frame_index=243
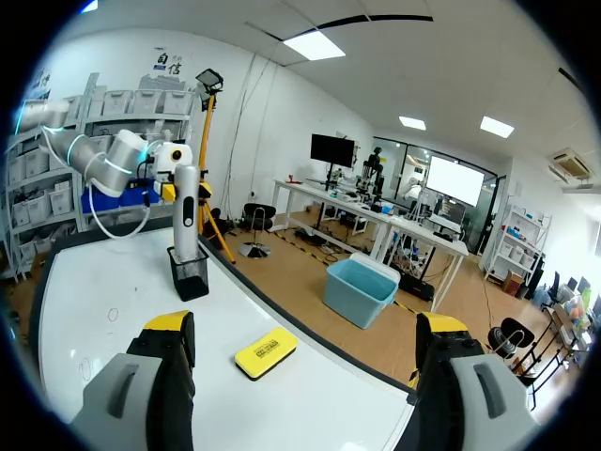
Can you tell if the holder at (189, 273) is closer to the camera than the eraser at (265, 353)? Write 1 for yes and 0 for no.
0

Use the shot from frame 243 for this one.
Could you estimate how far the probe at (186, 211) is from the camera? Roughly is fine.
Depth: 30 centimetres.

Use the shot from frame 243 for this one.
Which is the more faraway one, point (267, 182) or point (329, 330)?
The more distant is point (267, 182).

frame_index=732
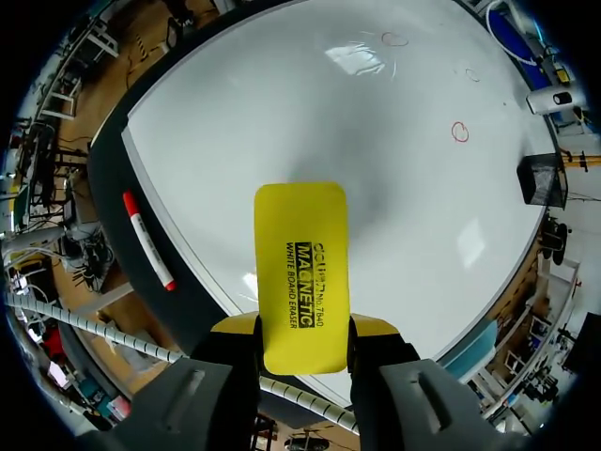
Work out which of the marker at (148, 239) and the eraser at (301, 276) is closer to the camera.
It looks like the eraser is nearer.

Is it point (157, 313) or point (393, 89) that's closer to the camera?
point (393, 89)

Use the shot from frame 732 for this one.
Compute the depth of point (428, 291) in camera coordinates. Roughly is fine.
20 centimetres.

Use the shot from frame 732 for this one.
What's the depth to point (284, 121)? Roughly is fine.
Close to 17 centimetres.

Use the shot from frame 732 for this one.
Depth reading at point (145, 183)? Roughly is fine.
It's about 18 centimetres away.

